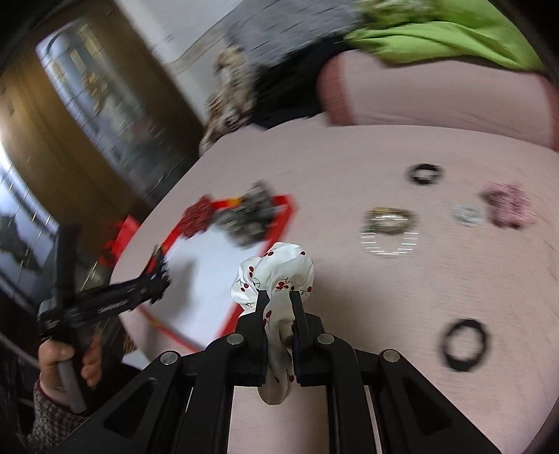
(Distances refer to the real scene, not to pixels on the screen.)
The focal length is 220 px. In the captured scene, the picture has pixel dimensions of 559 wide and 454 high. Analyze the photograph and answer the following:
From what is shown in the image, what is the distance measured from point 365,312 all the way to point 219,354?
0.577 feet

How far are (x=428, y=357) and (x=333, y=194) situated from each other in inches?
10.84

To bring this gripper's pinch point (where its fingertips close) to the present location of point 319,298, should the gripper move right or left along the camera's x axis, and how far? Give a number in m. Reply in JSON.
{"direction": "right", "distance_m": 0.049}

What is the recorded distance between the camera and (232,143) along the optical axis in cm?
73.5

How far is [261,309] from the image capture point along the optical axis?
101 mm

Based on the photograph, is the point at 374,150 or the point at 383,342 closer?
the point at 383,342

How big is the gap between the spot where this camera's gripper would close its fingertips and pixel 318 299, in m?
0.120

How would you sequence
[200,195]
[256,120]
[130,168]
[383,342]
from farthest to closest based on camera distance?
[130,168] > [256,120] > [200,195] > [383,342]

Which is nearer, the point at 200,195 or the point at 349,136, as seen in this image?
the point at 349,136

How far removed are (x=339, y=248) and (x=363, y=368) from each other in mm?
210

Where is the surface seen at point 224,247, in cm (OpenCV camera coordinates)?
(-8.6, 1.1, 35.4)

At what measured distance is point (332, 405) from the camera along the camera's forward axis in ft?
0.163

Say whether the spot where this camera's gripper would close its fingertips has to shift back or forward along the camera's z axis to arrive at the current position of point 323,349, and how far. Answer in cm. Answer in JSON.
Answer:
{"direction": "back", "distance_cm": 5.5}

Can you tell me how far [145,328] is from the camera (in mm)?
325

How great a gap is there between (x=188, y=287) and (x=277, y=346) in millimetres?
276

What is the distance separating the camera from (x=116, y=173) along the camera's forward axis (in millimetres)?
824

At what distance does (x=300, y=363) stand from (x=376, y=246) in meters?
0.212

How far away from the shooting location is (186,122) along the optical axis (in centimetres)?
106.3

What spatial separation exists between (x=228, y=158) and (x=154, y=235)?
34.6 centimetres

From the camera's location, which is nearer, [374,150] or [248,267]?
[248,267]

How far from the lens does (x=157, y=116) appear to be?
3.017ft

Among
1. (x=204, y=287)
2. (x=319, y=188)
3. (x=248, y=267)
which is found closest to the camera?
(x=248, y=267)

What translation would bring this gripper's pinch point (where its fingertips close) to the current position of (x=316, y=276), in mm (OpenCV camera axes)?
(49, 7, 127)

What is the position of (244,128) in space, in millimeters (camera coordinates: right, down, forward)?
(-130, -459, 785)

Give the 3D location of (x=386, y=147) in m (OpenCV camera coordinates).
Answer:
(0.226, -0.191, 0.364)

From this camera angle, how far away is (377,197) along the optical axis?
0.963 feet

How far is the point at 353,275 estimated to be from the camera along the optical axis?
0.236m
